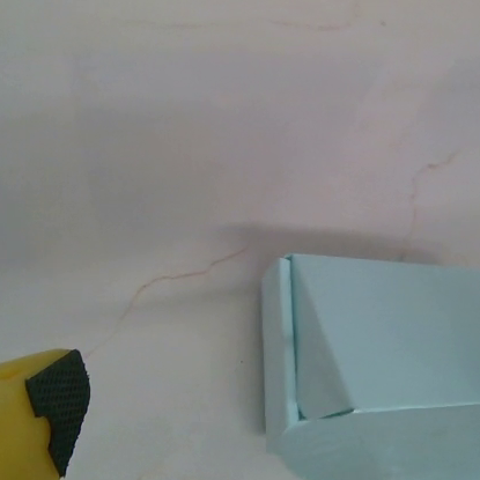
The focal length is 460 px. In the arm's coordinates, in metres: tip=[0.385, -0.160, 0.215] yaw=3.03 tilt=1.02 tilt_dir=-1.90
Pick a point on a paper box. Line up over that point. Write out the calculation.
Paper box: at (399, 364)
Going straight down, the gripper lands at: (200, 433)
Error right in the image ≈ 0.082 m
Error up in the image ≈ 0.026 m
Image right, in the arm's axes = (cos(yaw), sin(yaw)) = (cos(3.03), sin(3.03)) = (-0.994, 0.111)
Image up, in the arm's axes = (-sin(yaw), cos(yaw)) = (-0.111, -0.994)
Move = error right * image right + error up * image up = 0.082 * (-0.994, 0.111) + 0.026 * (-0.111, -0.994) = (-0.084, -0.017) m
Target = tip + move = (0.385, -0.160) + (-0.084, -0.017) = (0.301, -0.177) m
Length of the move = sqrt((-0.084)^2 + (-0.017)^2) = 0.086 m
Lined up already (within 0.02 m)? 0.086 >= 0.02, so no
